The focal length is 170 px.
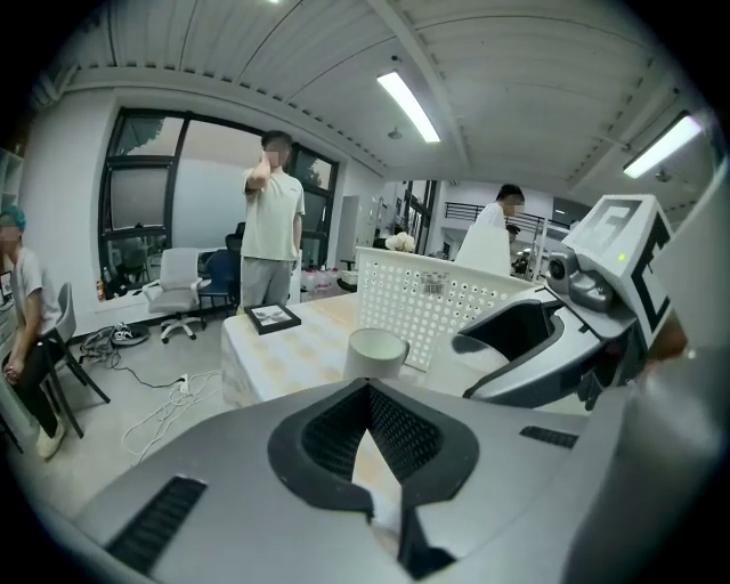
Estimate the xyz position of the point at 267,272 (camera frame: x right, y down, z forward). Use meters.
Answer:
(-0.659, -0.158, 1.072)

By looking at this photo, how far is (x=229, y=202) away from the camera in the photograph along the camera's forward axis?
1.852m

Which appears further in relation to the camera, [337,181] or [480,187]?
[480,187]

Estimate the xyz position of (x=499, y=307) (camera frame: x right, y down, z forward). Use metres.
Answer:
(0.140, 0.013, 0.154)

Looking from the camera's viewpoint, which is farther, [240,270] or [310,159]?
[310,159]

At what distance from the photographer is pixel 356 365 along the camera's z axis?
8.61 inches

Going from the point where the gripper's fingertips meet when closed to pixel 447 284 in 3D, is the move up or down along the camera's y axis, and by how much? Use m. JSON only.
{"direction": "up", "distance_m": 0.071}

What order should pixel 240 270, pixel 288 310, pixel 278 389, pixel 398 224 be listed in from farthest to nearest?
pixel 398 224
pixel 240 270
pixel 288 310
pixel 278 389

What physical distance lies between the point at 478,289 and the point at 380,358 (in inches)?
7.22

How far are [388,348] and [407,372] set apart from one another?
0.427 ft

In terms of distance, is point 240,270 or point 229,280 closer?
point 229,280

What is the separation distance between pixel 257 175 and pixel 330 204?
2.605 metres

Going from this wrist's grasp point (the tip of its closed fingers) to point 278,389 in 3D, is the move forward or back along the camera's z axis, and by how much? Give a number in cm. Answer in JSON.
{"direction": "forward", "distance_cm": 12.3}

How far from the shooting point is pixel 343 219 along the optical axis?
297.1 cm

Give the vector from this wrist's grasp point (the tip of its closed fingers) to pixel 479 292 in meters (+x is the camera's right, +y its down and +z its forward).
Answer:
(0.170, -0.058, 0.130)

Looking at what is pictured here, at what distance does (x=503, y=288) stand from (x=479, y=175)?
3.668m

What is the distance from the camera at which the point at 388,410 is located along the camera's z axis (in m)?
0.083

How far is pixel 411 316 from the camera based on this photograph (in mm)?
310

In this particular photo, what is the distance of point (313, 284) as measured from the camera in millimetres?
2822

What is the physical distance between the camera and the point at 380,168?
3270mm

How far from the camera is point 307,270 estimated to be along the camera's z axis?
286.6 cm

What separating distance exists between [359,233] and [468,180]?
7.756 feet

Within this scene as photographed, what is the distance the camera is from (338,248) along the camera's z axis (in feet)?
10.343

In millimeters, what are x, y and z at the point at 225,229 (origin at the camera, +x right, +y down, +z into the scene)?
(-1940, -912, 1929)

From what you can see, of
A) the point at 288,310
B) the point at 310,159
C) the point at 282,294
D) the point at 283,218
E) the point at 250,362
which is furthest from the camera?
the point at 310,159

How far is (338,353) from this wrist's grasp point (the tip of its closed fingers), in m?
0.259

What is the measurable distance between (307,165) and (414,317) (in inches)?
131.91
